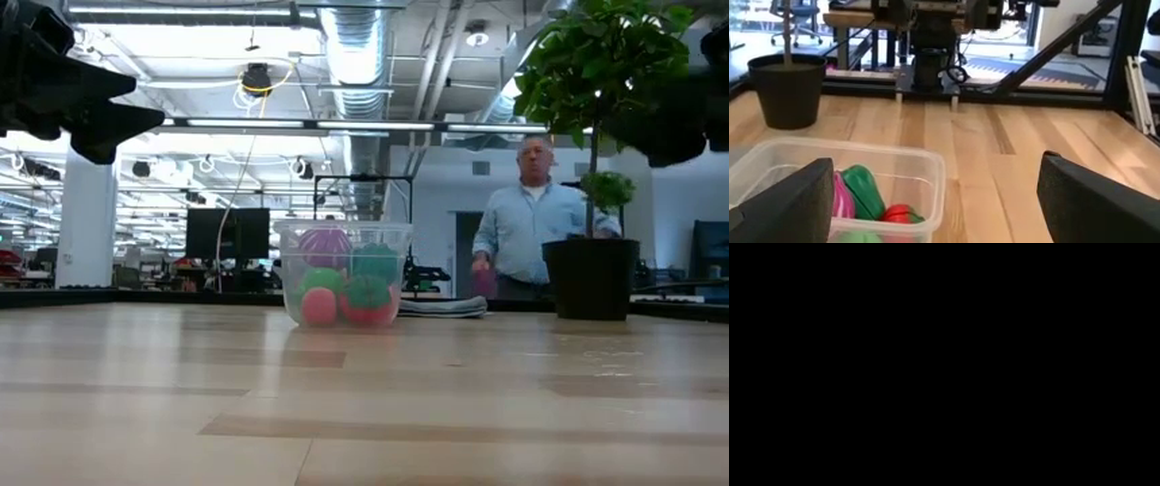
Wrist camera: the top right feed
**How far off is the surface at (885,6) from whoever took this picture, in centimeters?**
56 centimeters

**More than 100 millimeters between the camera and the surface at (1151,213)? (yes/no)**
No

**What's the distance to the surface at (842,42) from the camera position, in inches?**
81 inches

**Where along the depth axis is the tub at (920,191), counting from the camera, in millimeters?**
359 millimeters

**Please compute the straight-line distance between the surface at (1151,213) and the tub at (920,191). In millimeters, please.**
294 millimeters

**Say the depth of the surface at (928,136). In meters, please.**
0.61 meters

